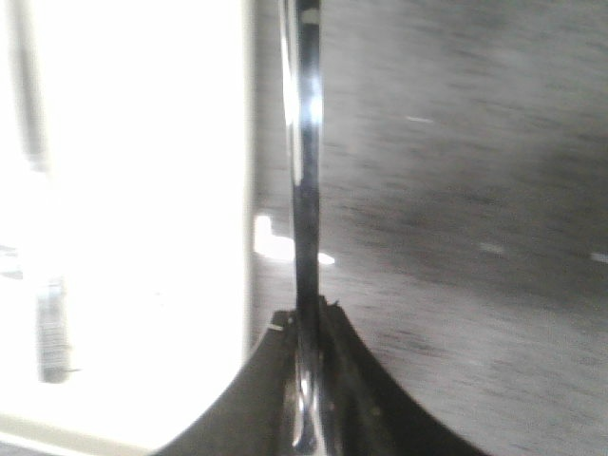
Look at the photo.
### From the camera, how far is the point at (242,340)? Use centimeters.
The point at (242,340) sits 20.0 centimetres from the camera.

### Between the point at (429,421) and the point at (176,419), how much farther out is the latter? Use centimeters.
Relative to the point at (429,421), the point at (176,419) is further back by 14.9 centimetres.

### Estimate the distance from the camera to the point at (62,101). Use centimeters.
The range from the camera to the point at (62,101) is 19.7 centimetres.

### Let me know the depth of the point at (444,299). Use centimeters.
Seen from the camera, the point at (444,299) lies at a depth of 18.7 centimetres.

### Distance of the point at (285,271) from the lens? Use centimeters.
From the look of it, the point at (285,271) is 19.6 centimetres from the camera.

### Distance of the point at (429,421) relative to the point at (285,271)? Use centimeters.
A straight line from the point at (285,271) to the point at (429,421) would be 13.0 centimetres long.

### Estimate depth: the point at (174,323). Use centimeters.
Looking through the camera, the point at (174,323) is about 20.8 centimetres away.

